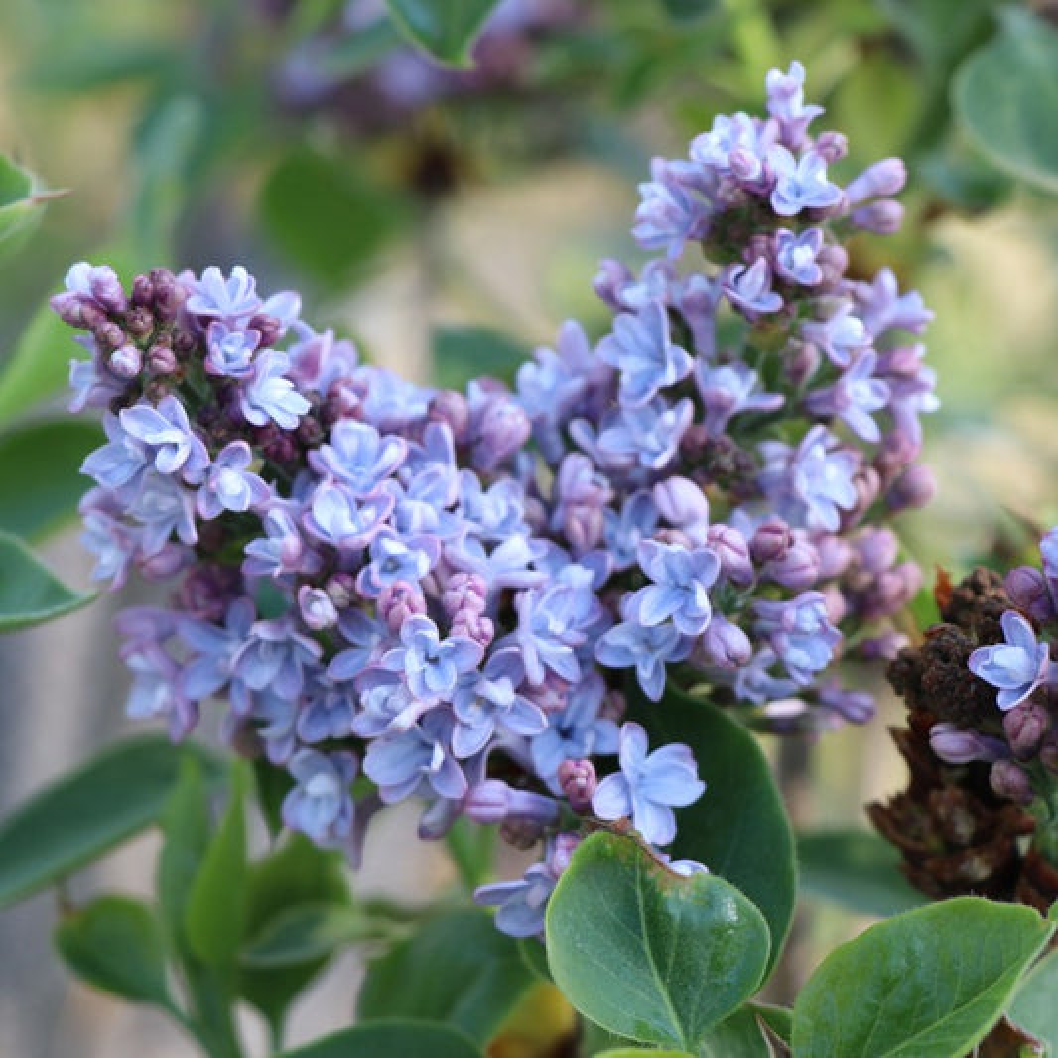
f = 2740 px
<question>How far from the unopened flower bud located at (x=731, y=552) is the green leaf located at (x=731, y=806)?</question>
<answer>4.2 cm</answer>
<question>What's the depth of the unopened flower bud located at (x=731, y=552) in this frame?</question>
<answer>38.8 cm</answer>
<question>What depth does the camera see the out-of-focus leaf located at (x=920, y=981) at?</question>
<answer>35.9 cm</answer>
